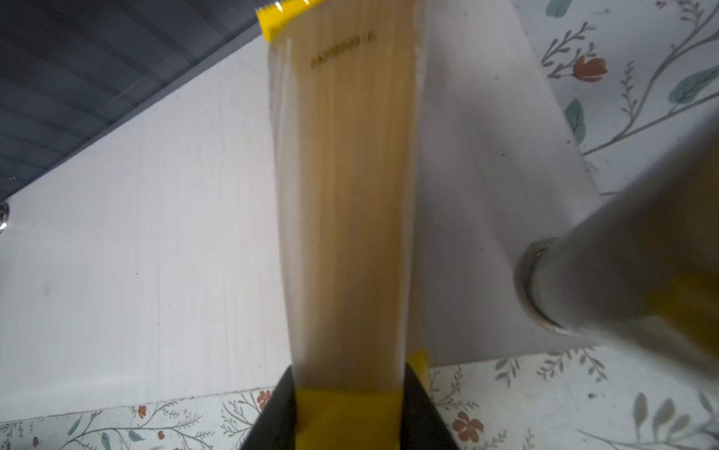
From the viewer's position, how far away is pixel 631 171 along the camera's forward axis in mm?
158

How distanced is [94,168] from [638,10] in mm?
395

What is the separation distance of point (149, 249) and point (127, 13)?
24.8 cm

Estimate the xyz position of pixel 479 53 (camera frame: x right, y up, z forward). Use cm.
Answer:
(5.3, 7.2, 13.0)

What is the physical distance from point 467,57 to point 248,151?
0.417 feet

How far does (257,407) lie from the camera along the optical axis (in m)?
0.221

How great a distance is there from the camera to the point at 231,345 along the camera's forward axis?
0.518 ft

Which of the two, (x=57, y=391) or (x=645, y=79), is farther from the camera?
(x=57, y=391)

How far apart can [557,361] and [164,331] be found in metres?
0.220

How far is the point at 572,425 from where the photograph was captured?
15.2cm

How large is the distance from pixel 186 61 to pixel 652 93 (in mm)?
426

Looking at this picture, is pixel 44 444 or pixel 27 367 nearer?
pixel 27 367

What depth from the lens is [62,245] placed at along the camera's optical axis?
241mm

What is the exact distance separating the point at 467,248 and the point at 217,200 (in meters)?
0.145

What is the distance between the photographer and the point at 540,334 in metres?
0.108

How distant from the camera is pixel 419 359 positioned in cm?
11.7

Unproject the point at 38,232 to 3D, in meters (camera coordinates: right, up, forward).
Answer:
(-0.295, -0.006, 0.261)

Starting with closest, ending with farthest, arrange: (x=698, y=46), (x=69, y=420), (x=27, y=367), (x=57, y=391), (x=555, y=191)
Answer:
(x=555, y=191), (x=698, y=46), (x=57, y=391), (x=27, y=367), (x=69, y=420)

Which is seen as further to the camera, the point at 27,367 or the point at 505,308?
the point at 27,367

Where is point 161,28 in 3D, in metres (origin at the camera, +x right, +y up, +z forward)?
(-0.213, 0.198, 0.301)

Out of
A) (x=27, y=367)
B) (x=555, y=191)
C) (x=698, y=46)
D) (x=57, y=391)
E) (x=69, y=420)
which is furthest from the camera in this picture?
(x=69, y=420)

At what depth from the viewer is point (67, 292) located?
227 mm

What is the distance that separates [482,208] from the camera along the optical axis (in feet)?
0.394
